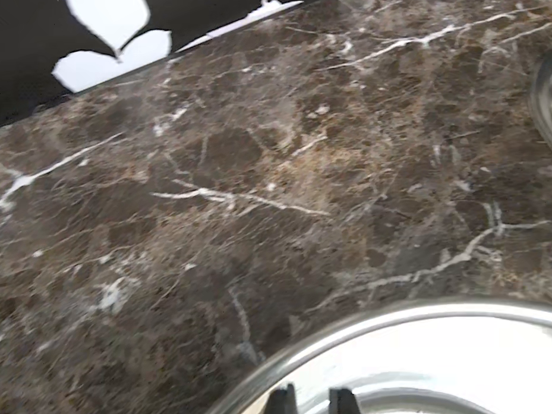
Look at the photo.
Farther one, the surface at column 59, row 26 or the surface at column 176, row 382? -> the surface at column 59, row 26
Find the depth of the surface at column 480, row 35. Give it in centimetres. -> 47.1 cm
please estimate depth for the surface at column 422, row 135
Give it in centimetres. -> 40.0 cm
